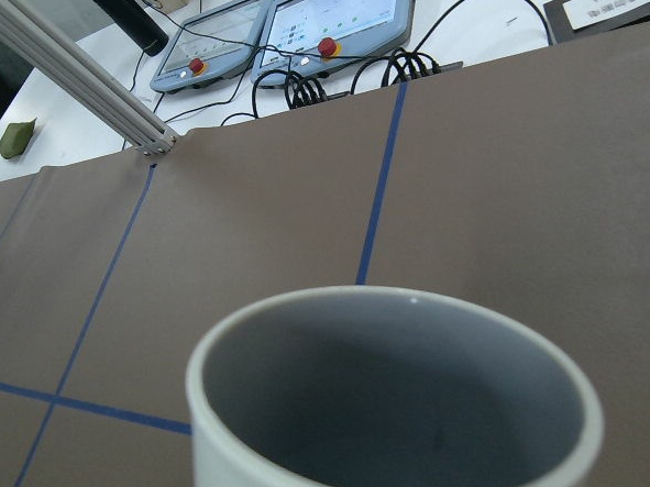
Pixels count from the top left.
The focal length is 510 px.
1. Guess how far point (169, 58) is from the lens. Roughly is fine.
Around 1.13 meters.
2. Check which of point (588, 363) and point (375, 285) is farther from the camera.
Point (375, 285).
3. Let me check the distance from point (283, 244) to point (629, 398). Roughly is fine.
Around 0.34 meters.
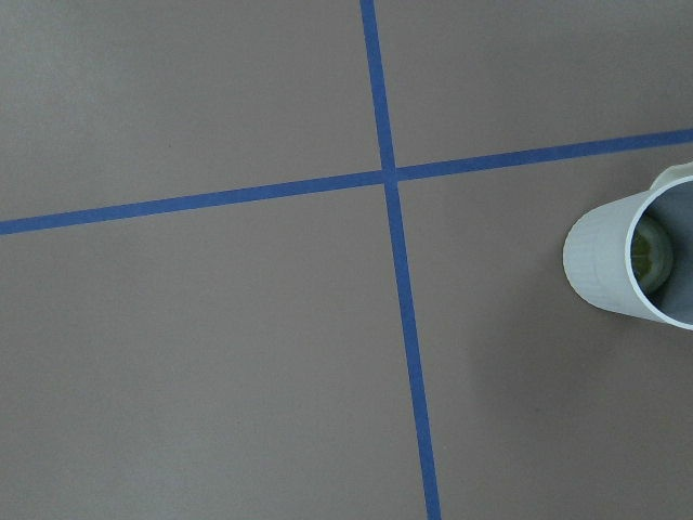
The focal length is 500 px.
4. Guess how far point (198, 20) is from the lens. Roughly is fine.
Around 0.37 meters.
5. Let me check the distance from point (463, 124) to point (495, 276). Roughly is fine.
Around 0.11 meters.
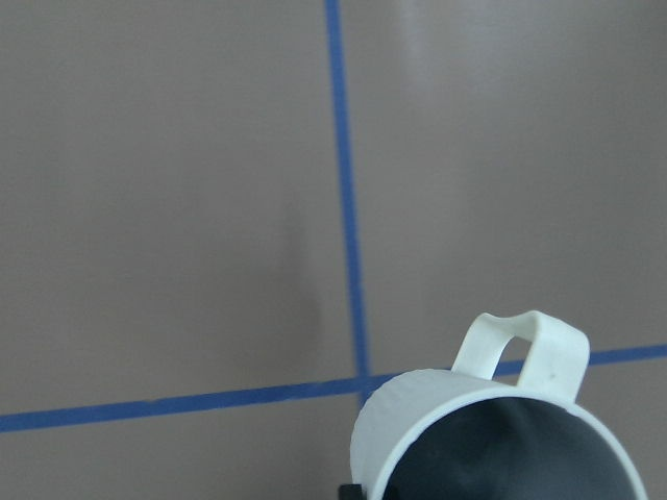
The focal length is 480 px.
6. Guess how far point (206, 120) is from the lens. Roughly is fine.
Around 0.31 meters.
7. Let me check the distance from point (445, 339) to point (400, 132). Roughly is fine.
Around 0.15 meters.
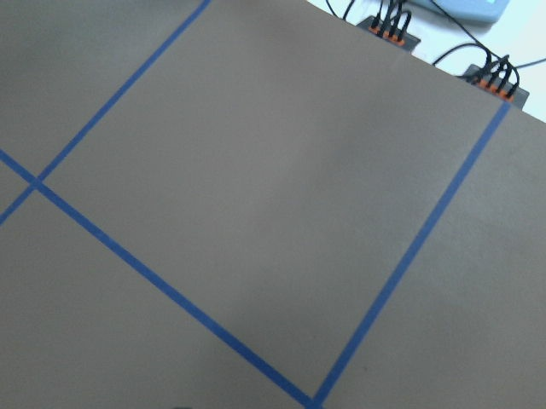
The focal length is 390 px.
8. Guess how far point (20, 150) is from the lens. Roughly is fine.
Around 0.48 meters.
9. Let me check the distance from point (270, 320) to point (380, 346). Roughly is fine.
Around 0.11 meters.
